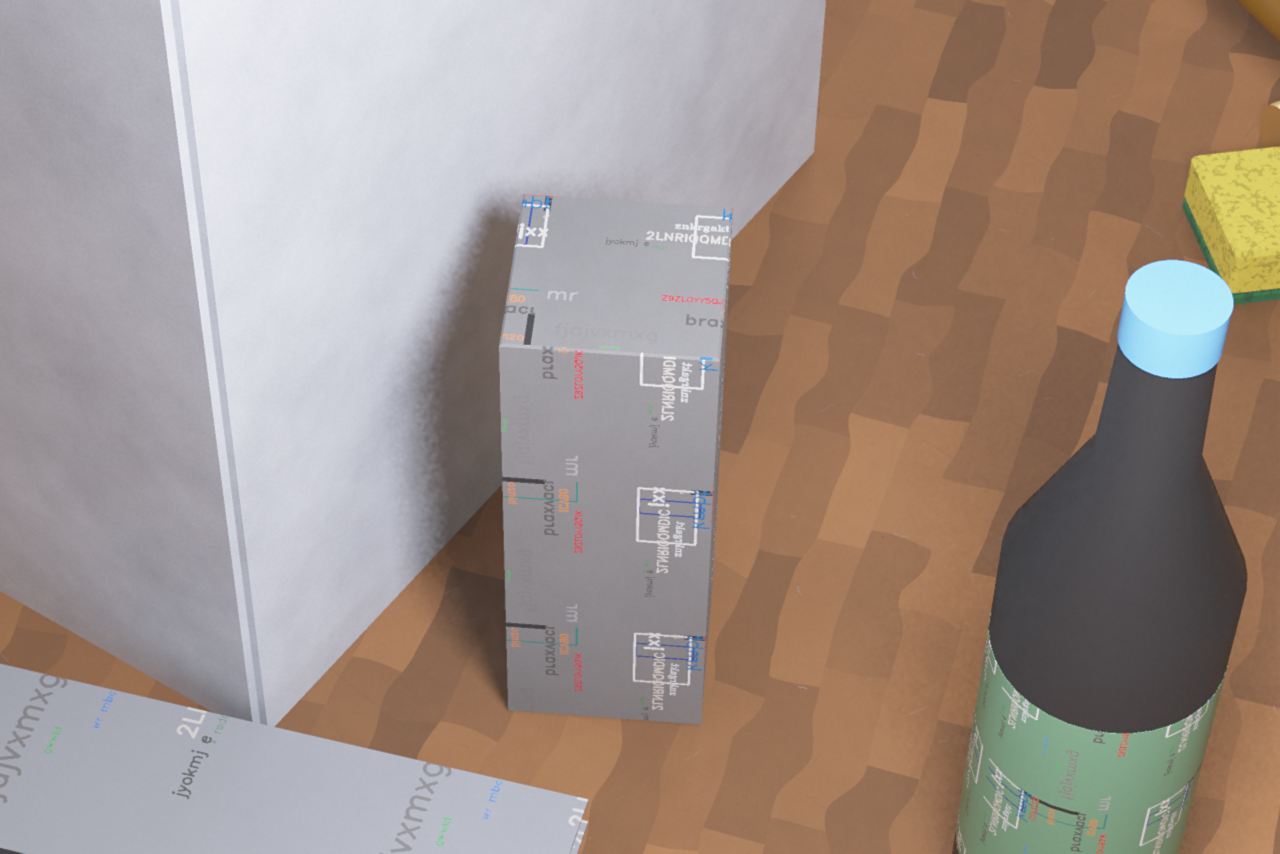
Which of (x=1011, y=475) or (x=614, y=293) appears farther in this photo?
(x=1011, y=475)

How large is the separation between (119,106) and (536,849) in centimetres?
31.4

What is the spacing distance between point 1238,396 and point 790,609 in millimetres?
222

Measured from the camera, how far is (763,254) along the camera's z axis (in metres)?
1.280

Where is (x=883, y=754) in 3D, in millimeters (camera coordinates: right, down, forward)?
(90, 121, 1098)

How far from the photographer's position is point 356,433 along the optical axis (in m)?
1.059

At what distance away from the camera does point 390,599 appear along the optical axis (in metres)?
1.142

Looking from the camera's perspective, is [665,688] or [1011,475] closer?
[665,688]

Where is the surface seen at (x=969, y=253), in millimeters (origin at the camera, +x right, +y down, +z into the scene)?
(142, -75, 1283)

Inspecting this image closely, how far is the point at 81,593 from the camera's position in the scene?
110.7 cm

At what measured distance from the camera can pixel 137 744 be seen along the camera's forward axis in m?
1.077

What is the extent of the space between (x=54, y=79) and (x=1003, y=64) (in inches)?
22.97

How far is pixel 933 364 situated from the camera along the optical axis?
1.236 m

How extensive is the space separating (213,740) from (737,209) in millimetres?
348

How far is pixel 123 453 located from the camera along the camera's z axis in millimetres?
1023

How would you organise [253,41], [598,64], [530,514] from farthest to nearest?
[598,64], [530,514], [253,41]

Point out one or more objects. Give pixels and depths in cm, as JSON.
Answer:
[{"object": "bottle", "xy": [1113, 606], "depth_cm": 88.6}]

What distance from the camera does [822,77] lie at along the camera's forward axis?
53.59 inches
